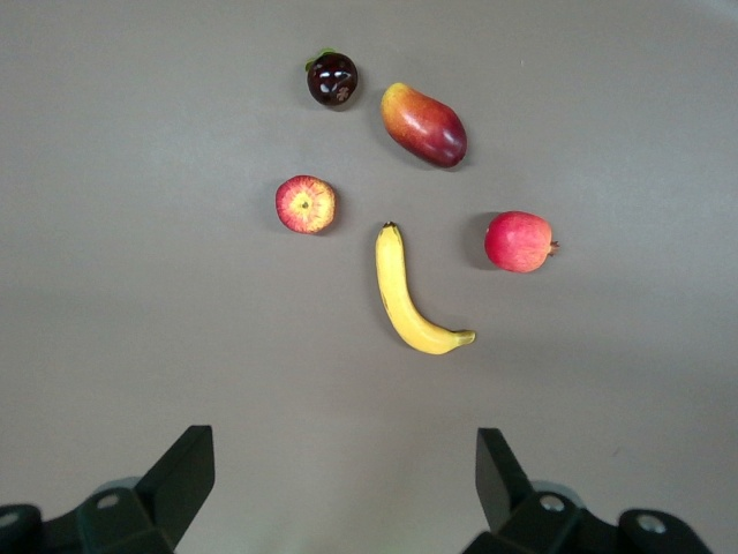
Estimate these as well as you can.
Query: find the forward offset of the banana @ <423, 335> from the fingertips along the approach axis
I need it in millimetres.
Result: 409 mm
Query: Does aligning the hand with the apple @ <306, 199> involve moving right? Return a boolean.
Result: false
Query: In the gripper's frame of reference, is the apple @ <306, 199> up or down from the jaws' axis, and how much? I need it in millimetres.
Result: 128 mm up
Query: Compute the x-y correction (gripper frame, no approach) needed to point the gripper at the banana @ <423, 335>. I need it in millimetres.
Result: 75 mm right, then 42 mm down
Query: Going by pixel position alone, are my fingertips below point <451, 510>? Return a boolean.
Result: false
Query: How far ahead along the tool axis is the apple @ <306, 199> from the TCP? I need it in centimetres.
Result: 37.7 cm
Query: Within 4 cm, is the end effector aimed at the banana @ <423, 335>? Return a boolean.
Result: false
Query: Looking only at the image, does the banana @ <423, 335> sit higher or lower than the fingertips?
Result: higher
